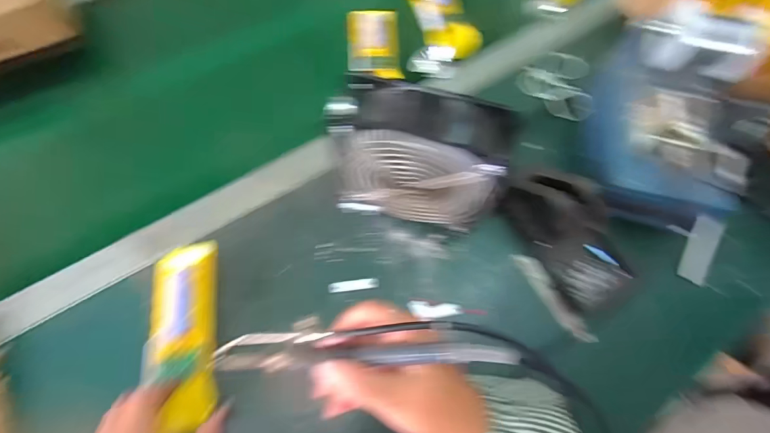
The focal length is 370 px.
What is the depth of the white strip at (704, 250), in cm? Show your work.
Opposite edges: (712, 216), (688, 280)
Real size ≈ 7.2 cm
Size in pixels = √((712 − 688)² + (280 − 216)²) = 68 px
Depth = focal length × real size ÷ size in pixels = 370 × 7.2 ÷ 68 = 39.2 cm
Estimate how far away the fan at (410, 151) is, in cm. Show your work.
Opposite edges: (325, 118), (511, 153)
Real size ≈ 18.1 cm
Size in pixels = √((511 − 325)² + (153 − 118)²) = 189 px
Depth = focal length × real size ÷ size in pixels = 370 × 18.1 ÷ 189 = 35.4 cm
